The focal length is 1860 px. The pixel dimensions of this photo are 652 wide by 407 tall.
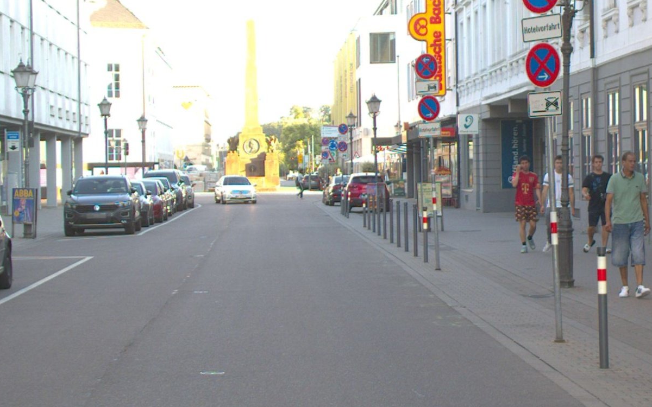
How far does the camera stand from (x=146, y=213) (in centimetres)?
4793

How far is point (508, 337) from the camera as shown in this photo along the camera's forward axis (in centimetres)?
1751

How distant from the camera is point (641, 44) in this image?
1529 inches

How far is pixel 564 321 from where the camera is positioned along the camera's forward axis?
766 inches

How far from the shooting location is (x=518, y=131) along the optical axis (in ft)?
216

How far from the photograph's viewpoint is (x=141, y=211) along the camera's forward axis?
47982 millimetres

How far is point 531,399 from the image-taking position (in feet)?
41.7
